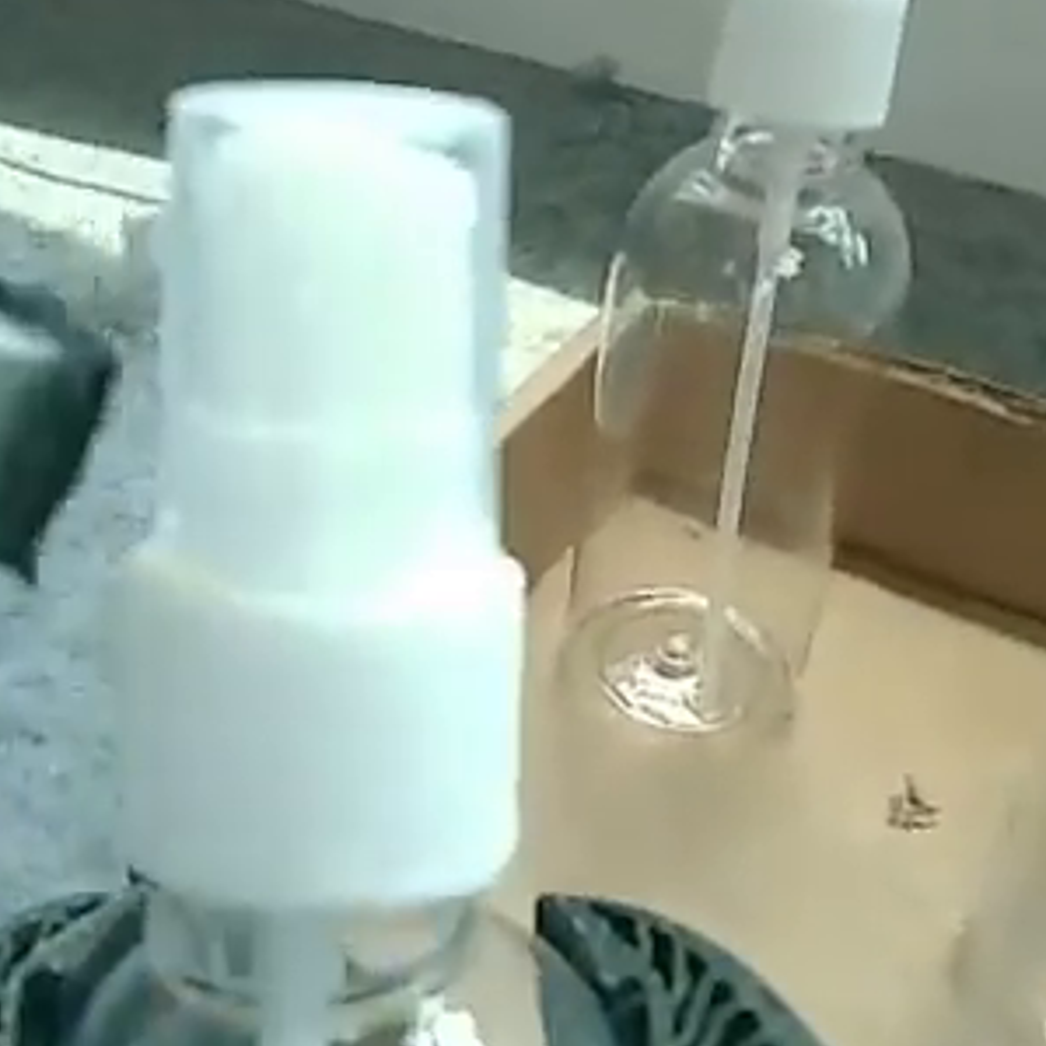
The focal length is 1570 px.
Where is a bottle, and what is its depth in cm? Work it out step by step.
Position in the image: (767, 246)
Endpoints: (632, 213), (906, 285)
Size in the image = √((906 − 632)² + (285 − 213)²) = 283 px
Physical size ≈ 3.9 cm
Depth = focal length × physical size ÷ size in the image = 1570 × 3.9 ÷ 283 = 21.6 cm
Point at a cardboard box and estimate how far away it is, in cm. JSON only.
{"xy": [799, 855], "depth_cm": 24.6}
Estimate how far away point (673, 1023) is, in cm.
10.3
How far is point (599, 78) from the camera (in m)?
0.455
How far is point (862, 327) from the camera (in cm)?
21.0
